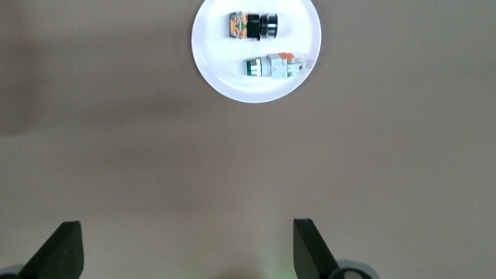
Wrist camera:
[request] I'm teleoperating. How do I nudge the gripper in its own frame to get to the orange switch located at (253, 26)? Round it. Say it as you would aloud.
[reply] right: seven centimetres, up: twelve centimetres, forward: thirty-five centimetres
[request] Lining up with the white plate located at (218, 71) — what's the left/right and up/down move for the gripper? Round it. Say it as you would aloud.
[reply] right: three centimetres, up: five centimetres
